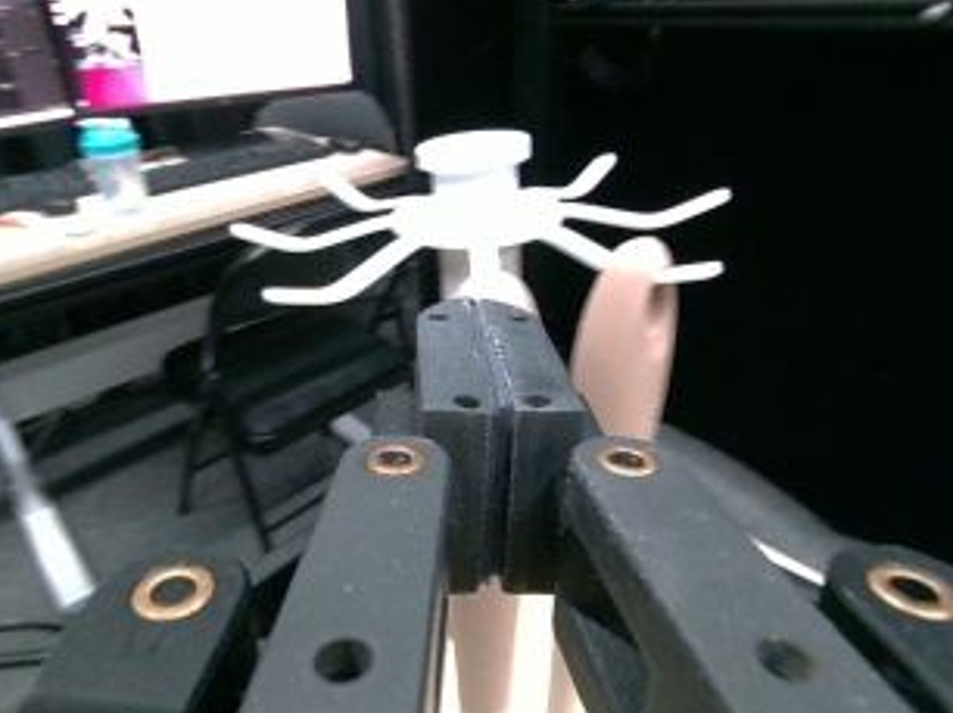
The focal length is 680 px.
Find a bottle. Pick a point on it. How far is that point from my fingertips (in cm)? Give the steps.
Where the fingertips would meet: at (486, 370), depth ≈ 11.2 cm
Bottle: at (107, 135), depth ≈ 115.5 cm
Forward = object depth − fingertip depth = 115.5 − 11.2 = 104.3 cm
Right of the fingertips ≈ -55.7 cm
Down from the fingertips ≈ -38.5 cm
Straight-line distance = √(forward² + right² + down²) = √(104.3² + (-55.7)² + (-38.5)²) = 124.4 cm
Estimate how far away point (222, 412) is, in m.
1.217
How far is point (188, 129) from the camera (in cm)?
164.6
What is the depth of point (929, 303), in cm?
105.3
